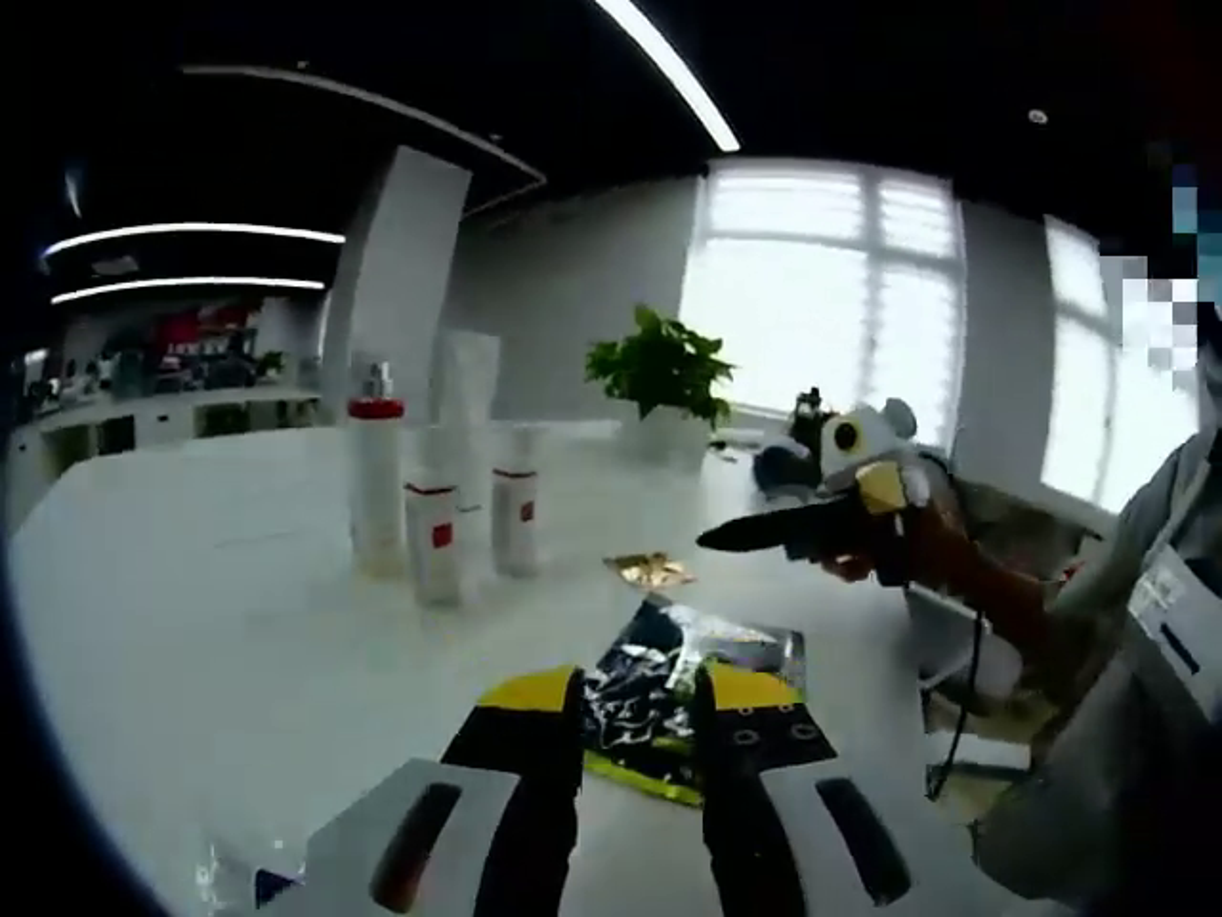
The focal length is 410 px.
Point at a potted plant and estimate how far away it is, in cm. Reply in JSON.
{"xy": [663, 367], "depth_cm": 92.3}
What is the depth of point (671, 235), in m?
2.357
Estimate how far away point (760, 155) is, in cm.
194.8
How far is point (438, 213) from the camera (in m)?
2.240
